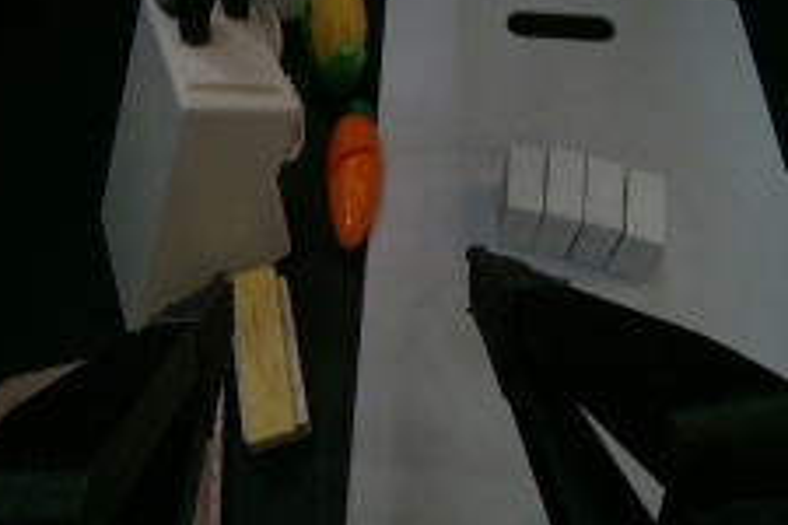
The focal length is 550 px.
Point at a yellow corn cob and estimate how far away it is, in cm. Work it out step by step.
Location: (337, 15)
Endpoints: (306, 33), (365, 33)
Size in pixels = 365 - 306 = 59 px
Actual size: about 4.2 cm
Depth = focal length * actual size / size in pixels = 550 * 4.2 / 59 = 39.2 cm
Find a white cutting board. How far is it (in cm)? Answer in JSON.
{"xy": [446, 169], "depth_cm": 37.3}
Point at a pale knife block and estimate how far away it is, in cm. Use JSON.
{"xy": [183, 162], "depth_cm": 26.2}
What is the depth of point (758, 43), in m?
0.405
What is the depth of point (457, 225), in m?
0.355
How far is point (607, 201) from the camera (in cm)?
30.4
